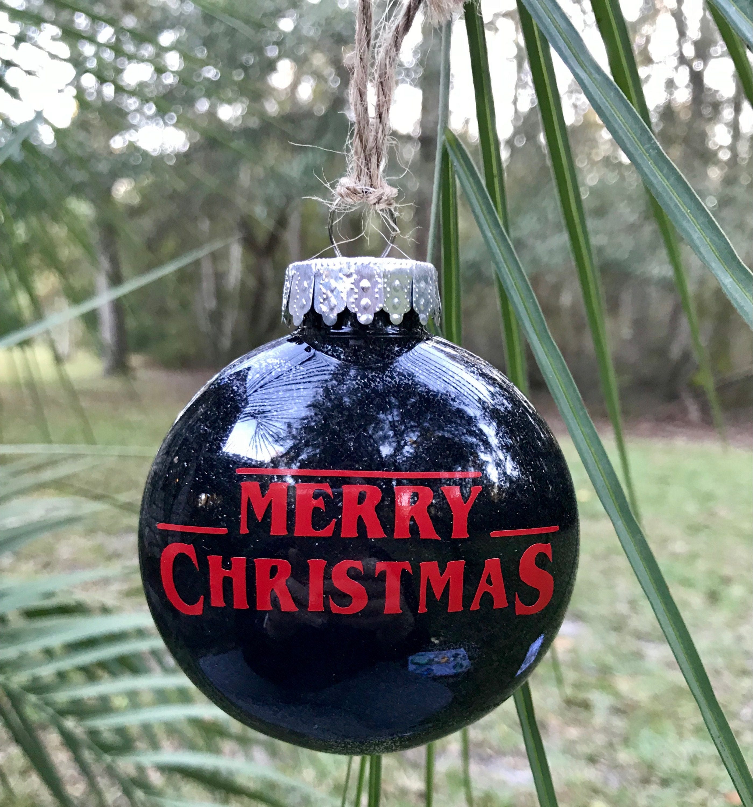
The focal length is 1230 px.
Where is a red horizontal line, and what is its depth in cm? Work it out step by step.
Pixel: (361, 473)
Opposite edges: (236, 470), (480, 473)
Span in pixels = sqrt((480 - 236)**2 + (473 - 470)**2) = 244 px
True span ~ 4.4 cm
Distance = focal length * true span / span in pixels = 1230 * 4.4 / 244 = 22.2 cm
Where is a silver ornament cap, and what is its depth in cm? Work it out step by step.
Pixel: (360, 288)
Opposite edges: (282, 290), (437, 288)
Span in pixels = sqrt((437 - 282)**2 + (290 - 288)**2) = 155 px
True span ~ 3.0 cm
Distance = focal length * true span / span in pixels = 1230 * 3.0 / 155 = 23.8 cm
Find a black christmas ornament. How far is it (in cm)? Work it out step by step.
Pixel: (357, 524)
Opposite edges: (353, 750), (365, 261)
Span in pixels = sqrt((365 - 353)**2 + (750 - 261)**2) = 489 px
True span ~ 9.1 cm
Distance = focal length * true span / span in pixels = 1230 * 9.1 / 489 = 22.9 cm
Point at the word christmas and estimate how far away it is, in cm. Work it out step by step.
Pixel: (349, 572)
Opposite edges: (165, 553), (549, 556)
Span in pixels = sqrt((549 - 165)**2 + (556 - 553)**2) = 384 px
True span ~ 6.9 cm
Distance = focal length * true span / span in pixels = 1230 * 6.9 / 384 = 22.1 cm
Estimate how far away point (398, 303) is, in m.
0.239
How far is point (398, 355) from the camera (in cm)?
23.7
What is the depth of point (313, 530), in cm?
22.1
